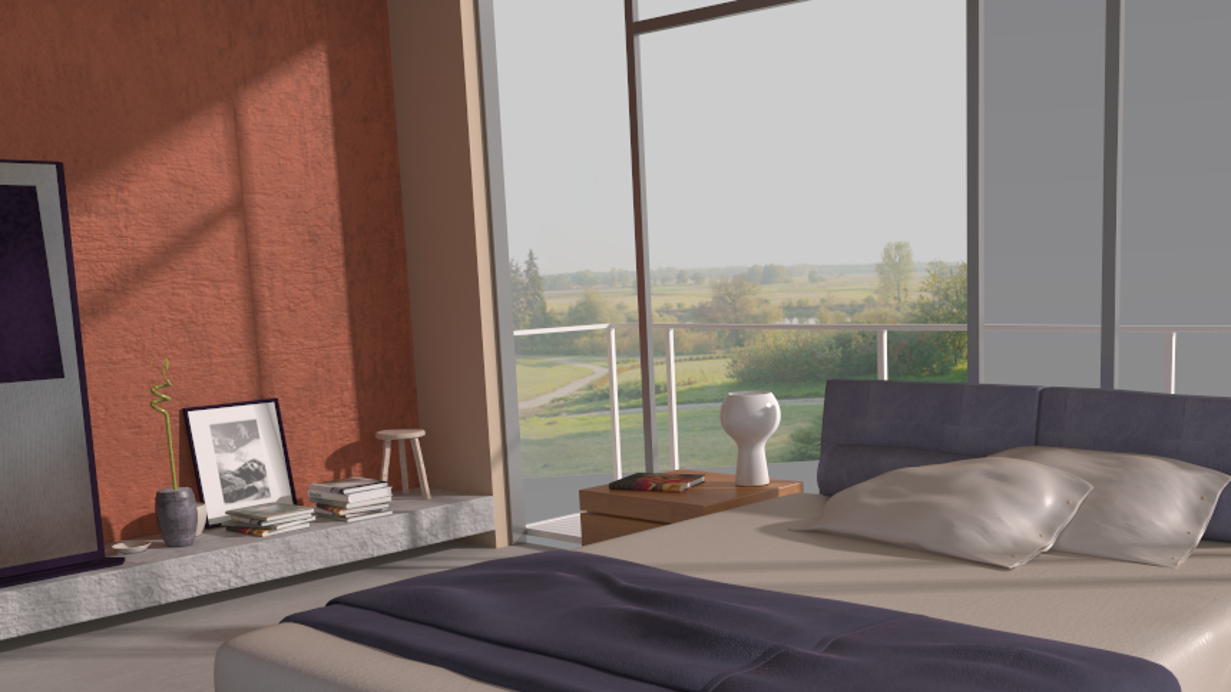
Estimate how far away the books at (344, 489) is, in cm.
600.0
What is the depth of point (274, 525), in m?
5.730
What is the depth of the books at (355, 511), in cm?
599.7
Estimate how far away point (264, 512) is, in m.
5.718
